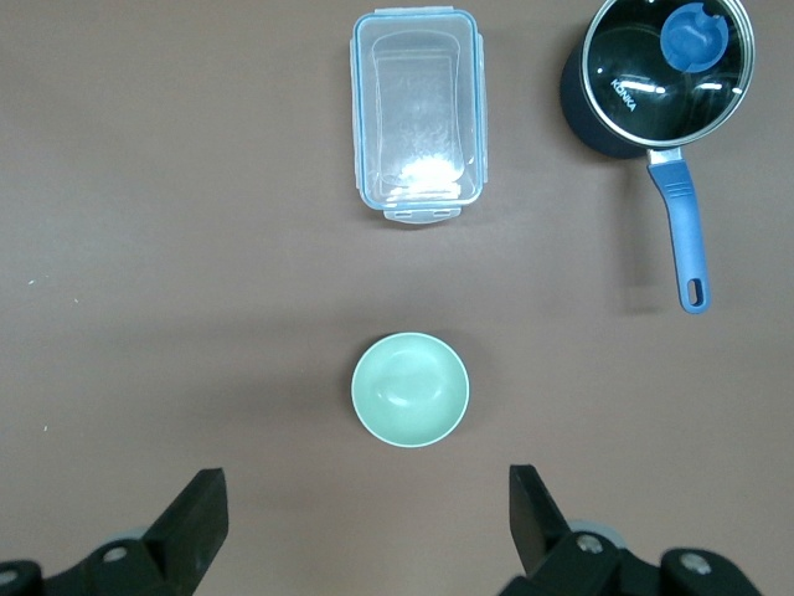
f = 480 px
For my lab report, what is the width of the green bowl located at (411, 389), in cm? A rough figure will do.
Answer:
14 cm
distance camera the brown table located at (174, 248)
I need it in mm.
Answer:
585 mm
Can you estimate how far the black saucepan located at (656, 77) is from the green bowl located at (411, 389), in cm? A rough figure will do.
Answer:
42 cm
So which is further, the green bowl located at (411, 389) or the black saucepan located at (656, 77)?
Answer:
the green bowl
